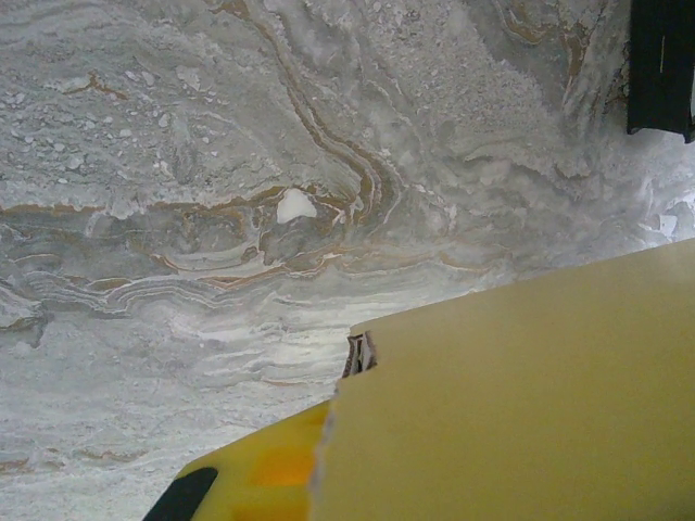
How far do you reckon the marble tabletop at (x=217, y=163) is from point (x=224, y=79)? Tell me briefly.
=> That's roughly 3.6 centimetres.
Give the depth of point (x=245, y=241) relative to the camera. Tell me briefly.
=> About 21.6 centimetres.
Estimate depth: point (x=489, y=26). Tell me briefly.
=> It's roughly 22.8 centimetres from the lens.
How do the marble tabletop at (x=217, y=163) and point (x=610, y=85) compare, which is closer to the camera? Tell me briefly.
=> It looks like the marble tabletop at (x=217, y=163) is nearer.
Which one is deeper in the image, point (x=349, y=473) or point (x=171, y=278)? Tell me briefly.
=> Farther: point (x=171, y=278)
